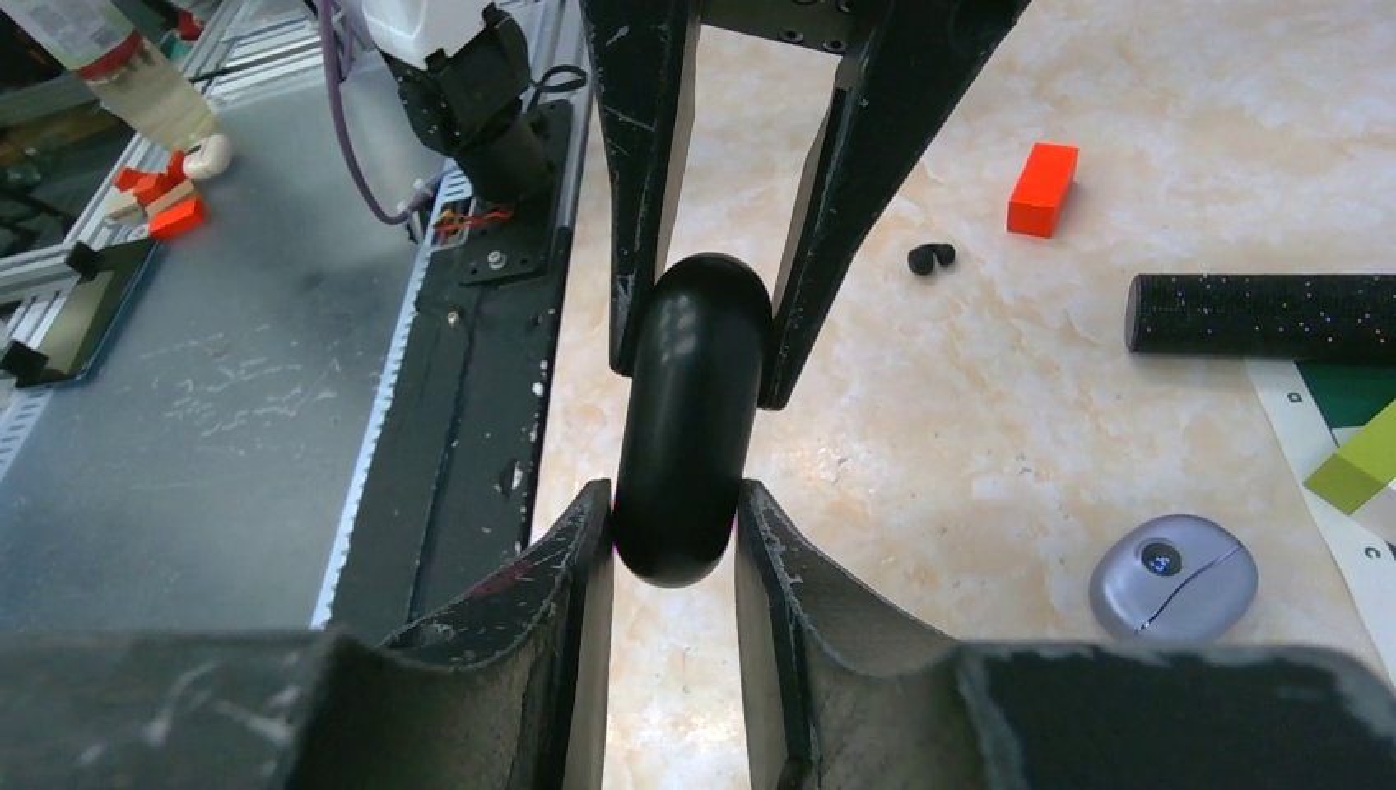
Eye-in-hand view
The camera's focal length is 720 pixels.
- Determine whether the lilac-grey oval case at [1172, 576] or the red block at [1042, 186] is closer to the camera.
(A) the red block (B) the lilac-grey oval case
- (B) the lilac-grey oval case
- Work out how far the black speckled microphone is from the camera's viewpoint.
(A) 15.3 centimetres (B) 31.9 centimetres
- (B) 31.9 centimetres
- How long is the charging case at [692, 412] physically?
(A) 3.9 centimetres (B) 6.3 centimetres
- (B) 6.3 centimetres
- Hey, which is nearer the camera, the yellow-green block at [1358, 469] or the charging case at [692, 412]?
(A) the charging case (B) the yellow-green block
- (A) the charging case
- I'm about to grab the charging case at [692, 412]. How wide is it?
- 2.2 centimetres.
